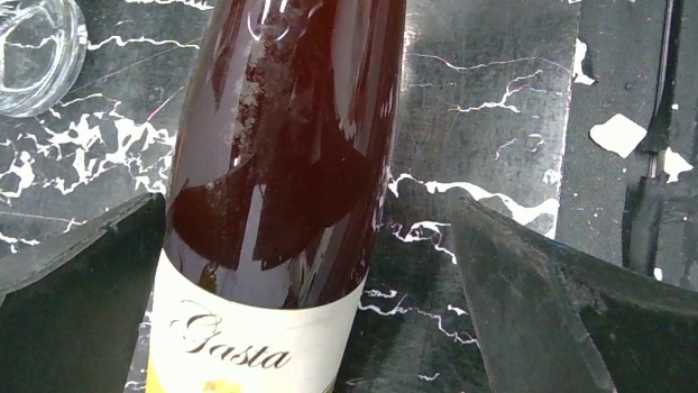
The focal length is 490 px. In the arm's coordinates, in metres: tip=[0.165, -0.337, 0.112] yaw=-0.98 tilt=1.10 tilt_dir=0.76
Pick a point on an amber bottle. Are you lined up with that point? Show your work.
Amber bottle: pixel (285, 133)
Going straight down, the gripper lands at: (306, 206)
Error right in the picture ≈ 0.002 m
Error up in the picture ≈ 0.018 m
Picture right, in the arm's axes = (cos(yaw), sin(yaw)) = (cos(-0.98), sin(-0.98)) = (0.557, -0.830)
Picture up, in the arm's axes = (-sin(yaw), cos(yaw)) = (0.830, 0.557)
Move = error right × picture right + error up × picture up = 0.002 × (0.557, -0.830) + 0.018 × (0.830, 0.557) = (0.016, 0.008) m
Goal = tip + move = (0.165, -0.337) + (0.016, 0.008) = (0.181, -0.329) m
Length of the move = √(0.016² + 0.008²) = 0.018 m
Lined up (within 0.02 m)? 0.018 < 0.02, so yes
